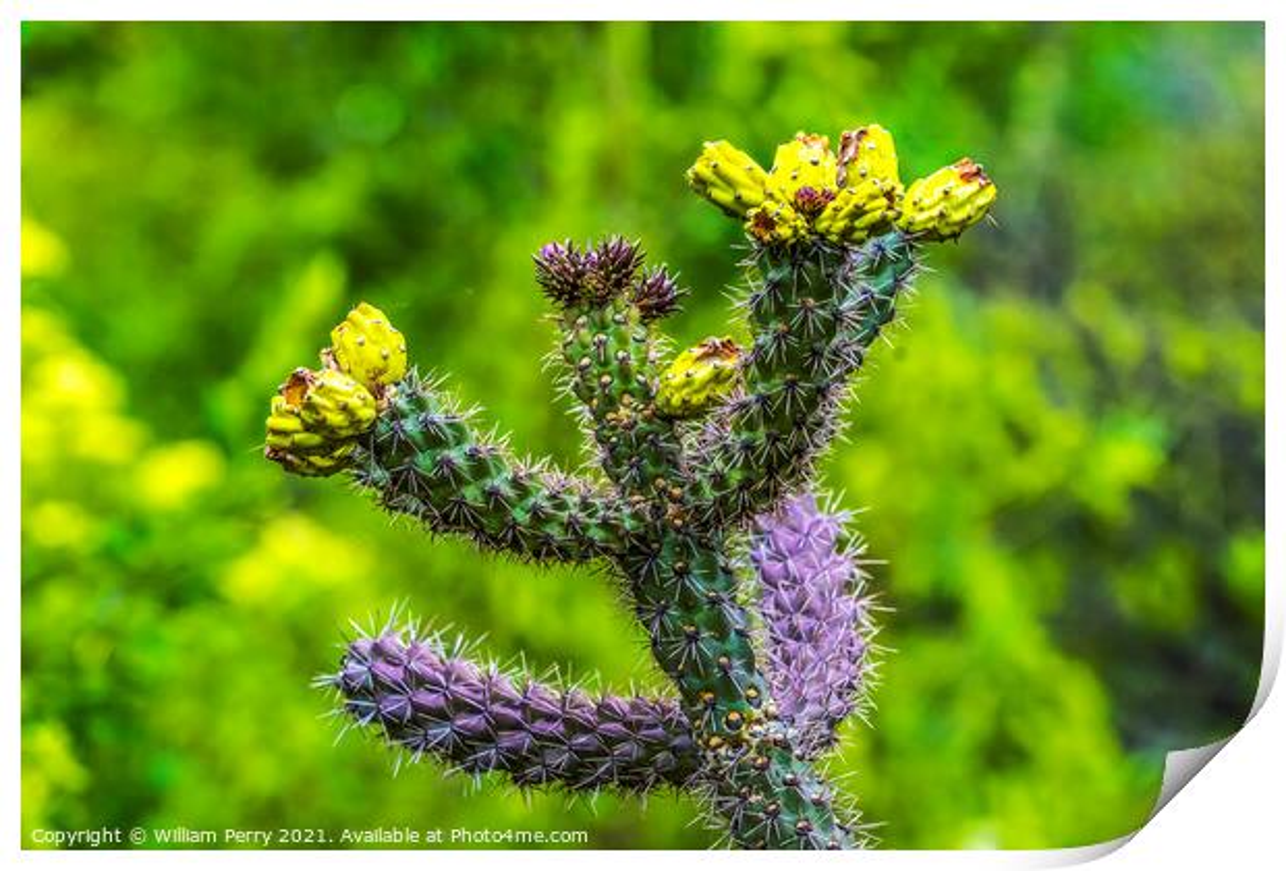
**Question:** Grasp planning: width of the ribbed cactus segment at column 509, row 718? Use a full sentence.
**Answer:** A gripper closing on the ribbed cactus segment at column 509, row 718 needs an opening of about 1.1 inches.

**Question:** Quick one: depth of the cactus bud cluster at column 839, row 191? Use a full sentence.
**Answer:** The camera sees the cactus bud cluster at column 839, row 191 at a depth of 31.4 inches.

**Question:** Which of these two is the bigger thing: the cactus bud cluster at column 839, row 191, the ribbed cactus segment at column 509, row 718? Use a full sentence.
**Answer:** Between the cactus bud cluster at column 839, row 191 and the ribbed cactus segment at column 509, row 718, the physically larger object is the ribbed cactus segment.

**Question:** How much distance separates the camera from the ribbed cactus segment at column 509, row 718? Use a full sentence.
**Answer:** The z-distance from the camera to the ribbed cactus segment at column 509, row 718 is 34.9 inches.

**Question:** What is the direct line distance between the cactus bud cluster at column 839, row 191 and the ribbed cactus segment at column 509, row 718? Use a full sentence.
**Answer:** A string stretched from the cactus bud cluster at column 839, row 191 to the ribbed cactus segment at column 509, row 718 would measure 8.2 inches.

